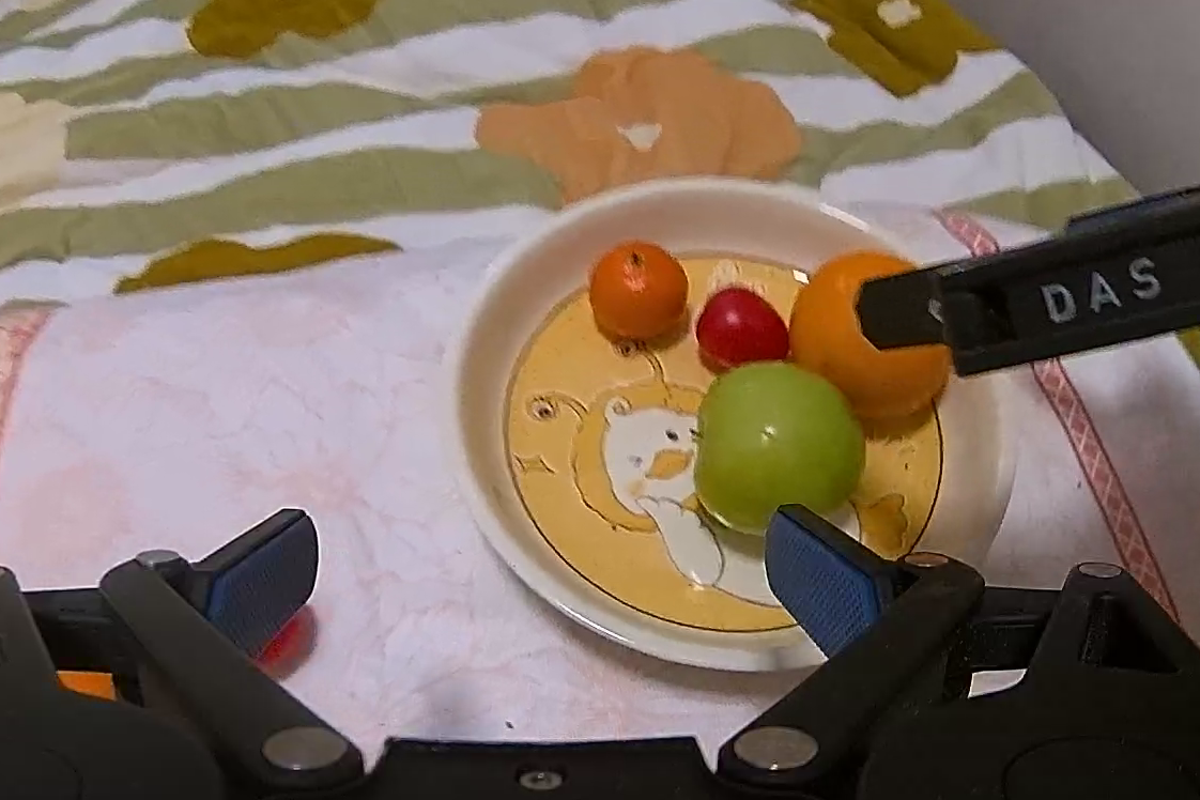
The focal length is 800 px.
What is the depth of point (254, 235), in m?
0.644
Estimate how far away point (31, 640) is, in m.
0.073
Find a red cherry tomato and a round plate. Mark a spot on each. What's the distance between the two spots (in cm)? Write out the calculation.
Red cherry tomato: pixel (742, 326), depth ≈ 28.6 cm
Round plate: pixel (569, 428), depth ≈ 29.0 cm
Offset across the image ≈ 7.4 cm
Depth offset = 29.0 − 28.6 = 0.4 cm
Total distance = √(offset across the image² + depth offset²) = √(7.4² + 0.4²) = 7.4 cm
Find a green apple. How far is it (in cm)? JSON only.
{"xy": [778, 433], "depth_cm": 23.2}
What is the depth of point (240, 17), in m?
0.836
